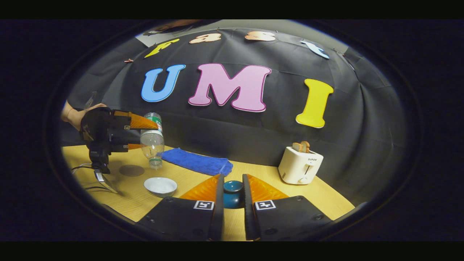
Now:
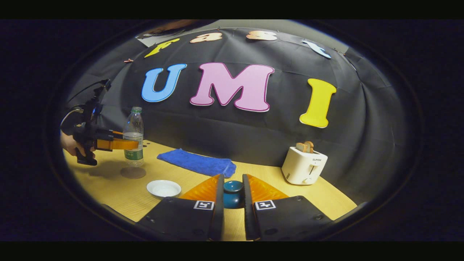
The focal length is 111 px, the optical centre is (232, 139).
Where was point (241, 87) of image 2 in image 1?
[238, 87]
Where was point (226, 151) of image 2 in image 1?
[223, 150]
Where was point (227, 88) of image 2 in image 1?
[225, 89]
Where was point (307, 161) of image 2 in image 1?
[303, 160]
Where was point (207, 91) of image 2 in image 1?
[205, 92]
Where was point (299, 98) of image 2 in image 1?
[295, 98]
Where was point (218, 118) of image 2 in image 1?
[215, 118]
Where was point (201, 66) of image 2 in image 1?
[199, 66]
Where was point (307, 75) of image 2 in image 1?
[304, 76]
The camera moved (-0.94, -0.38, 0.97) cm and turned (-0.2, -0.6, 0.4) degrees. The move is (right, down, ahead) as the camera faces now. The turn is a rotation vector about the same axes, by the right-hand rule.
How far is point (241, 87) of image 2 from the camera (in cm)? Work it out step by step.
Same point in image 1: (238, 87)
Lens distortion: too large to triangulate
Depth by eye ≈ 43.4 cm
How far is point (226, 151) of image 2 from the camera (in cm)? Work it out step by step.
Same point in image 1: (223, 150)
Lens distortion: small
With the camera's turn undone = (223, 150) rotated by (0.2, 0.6, -0.4) degrees = (224, 150)
Shift in x = 224 − 226 = -2 px, too small to triangulate
Depth by eye ≈ 53.7 cm
